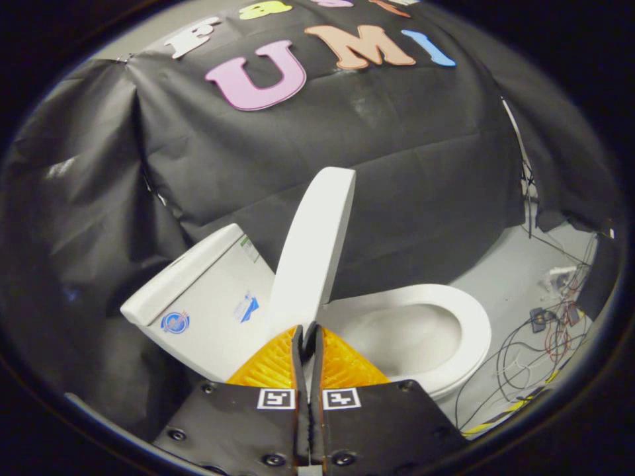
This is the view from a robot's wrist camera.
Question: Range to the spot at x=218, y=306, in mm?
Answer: roughly 346 mm

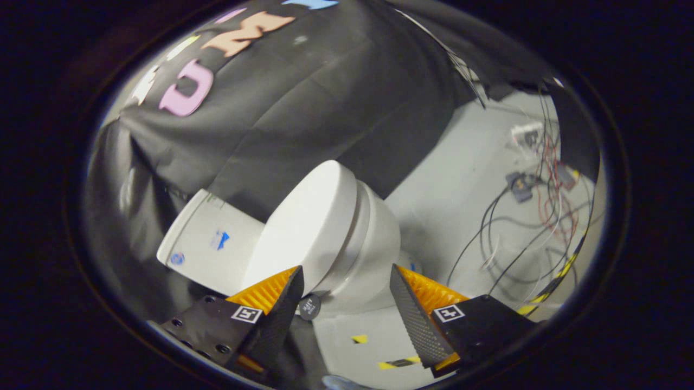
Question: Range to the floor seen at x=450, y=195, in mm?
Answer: roughly 593 mm

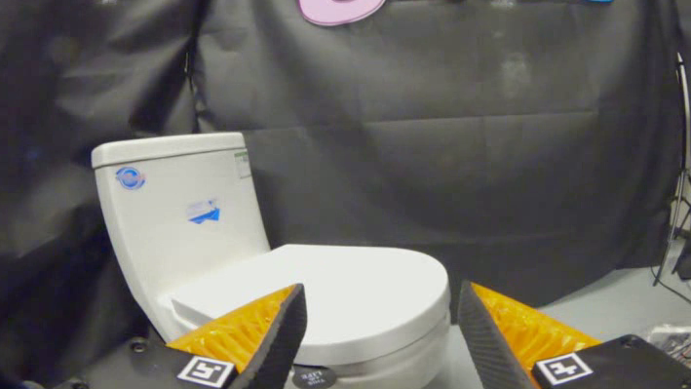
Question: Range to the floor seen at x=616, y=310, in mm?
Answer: roughly 631 mm

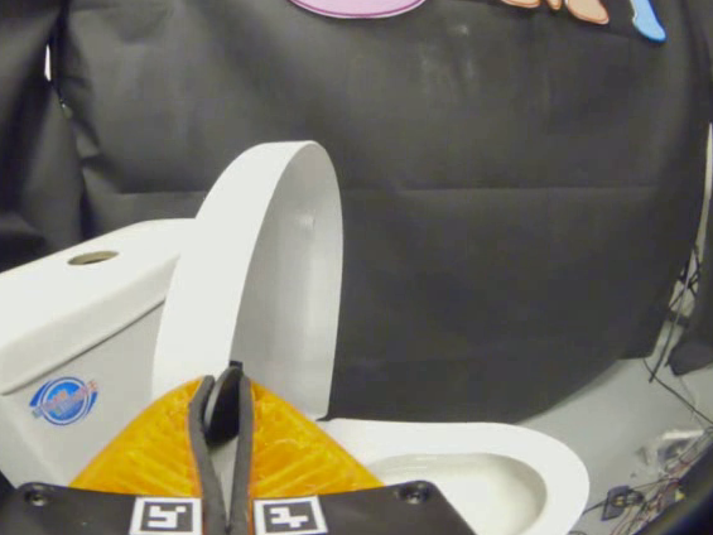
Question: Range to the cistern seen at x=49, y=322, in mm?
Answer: roughly 186 mm

